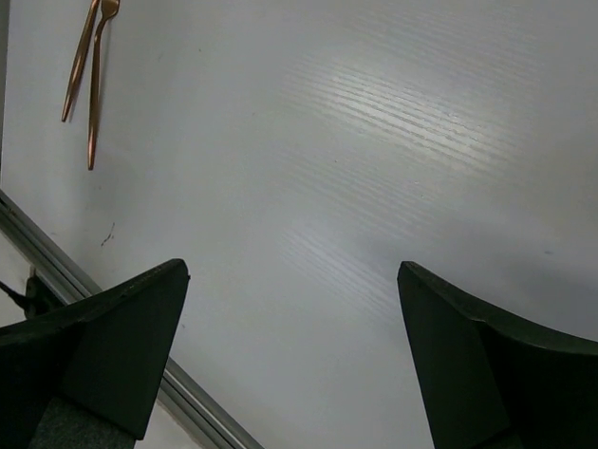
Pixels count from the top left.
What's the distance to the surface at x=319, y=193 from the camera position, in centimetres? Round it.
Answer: About 26 centimetres.
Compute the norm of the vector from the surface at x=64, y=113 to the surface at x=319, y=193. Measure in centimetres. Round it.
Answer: 34 centimetres or so.
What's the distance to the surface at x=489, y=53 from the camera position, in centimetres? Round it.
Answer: About 20 centimetres.
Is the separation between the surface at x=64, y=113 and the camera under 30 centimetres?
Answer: Nope
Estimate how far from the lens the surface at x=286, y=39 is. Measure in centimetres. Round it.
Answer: I'd say 26 centimetres.
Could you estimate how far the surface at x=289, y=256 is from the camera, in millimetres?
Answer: 284 millimetres, roughly.
